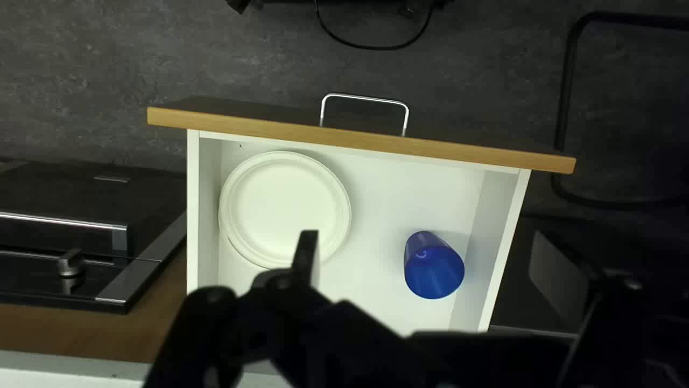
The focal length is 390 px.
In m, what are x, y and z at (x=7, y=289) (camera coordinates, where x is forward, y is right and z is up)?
(0.592, -0.508, -0.142)

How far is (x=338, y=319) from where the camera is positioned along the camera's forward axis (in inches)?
3.63

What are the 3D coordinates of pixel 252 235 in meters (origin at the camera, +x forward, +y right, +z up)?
(0.558, -0.132, -0.059)

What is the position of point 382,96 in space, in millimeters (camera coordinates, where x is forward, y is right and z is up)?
(1220, 112, 303)

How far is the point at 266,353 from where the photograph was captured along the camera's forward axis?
11.7 cm

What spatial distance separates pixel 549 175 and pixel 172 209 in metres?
1.10

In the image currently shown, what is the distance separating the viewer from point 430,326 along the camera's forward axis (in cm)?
61.6

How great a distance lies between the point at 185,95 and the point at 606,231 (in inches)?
54.47

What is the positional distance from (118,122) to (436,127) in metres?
1.13

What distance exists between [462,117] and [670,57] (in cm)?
60.9

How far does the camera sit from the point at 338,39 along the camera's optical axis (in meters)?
1.17

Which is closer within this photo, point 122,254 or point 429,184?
point 429,184

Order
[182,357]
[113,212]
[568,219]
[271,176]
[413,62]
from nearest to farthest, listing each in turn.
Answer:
[182,357] < [271,176] < [113,212] < [413,62] < [568,219]

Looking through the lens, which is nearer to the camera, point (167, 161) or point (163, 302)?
point (163, 302)

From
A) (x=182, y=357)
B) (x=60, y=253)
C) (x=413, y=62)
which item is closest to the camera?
(x=182, y=357)

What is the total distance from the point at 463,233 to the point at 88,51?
122.6 centimetres

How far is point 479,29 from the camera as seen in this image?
114.9cm

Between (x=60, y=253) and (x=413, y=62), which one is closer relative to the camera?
(x=60, y=253)

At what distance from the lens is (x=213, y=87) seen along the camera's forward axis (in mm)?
1226

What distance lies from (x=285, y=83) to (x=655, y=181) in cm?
122.1

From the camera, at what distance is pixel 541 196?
1260mm

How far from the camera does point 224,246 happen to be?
571 mm

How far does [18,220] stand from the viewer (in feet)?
2.34
